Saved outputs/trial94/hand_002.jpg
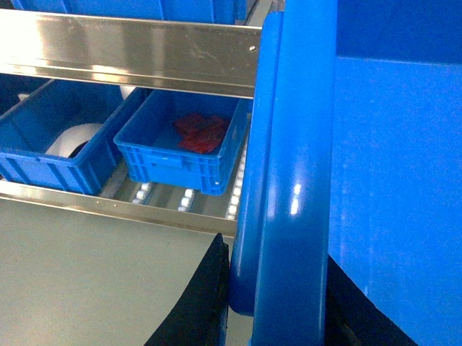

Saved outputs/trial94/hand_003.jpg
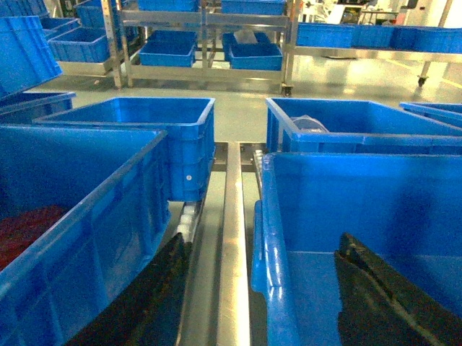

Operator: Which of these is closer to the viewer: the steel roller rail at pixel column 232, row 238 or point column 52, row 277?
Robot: Point column 52, row 277
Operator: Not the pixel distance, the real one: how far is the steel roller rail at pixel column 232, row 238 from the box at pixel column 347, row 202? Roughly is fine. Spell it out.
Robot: Two hundred thirty-five millimetres
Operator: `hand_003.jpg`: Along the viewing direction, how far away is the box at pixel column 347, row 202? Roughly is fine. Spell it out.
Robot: Four hundred ten millimetres
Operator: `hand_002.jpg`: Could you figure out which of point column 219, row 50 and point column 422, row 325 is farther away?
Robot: Point column 219, row 50
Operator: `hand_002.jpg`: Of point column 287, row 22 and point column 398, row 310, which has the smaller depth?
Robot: Point column 287, row 22
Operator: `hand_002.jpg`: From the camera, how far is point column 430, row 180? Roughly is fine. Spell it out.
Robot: Two hundred thirty-two millimetres
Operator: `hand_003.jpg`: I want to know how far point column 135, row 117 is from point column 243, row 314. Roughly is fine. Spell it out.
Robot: Seven hundred sixty-eight millimetres
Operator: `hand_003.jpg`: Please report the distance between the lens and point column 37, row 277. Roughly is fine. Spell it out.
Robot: One hundred ninety millimetres
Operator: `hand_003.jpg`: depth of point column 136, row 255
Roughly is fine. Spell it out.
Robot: Three hundred ninety-nine millimetres
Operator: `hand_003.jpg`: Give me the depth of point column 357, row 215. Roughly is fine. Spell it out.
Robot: Four hundred seventeen millimetres
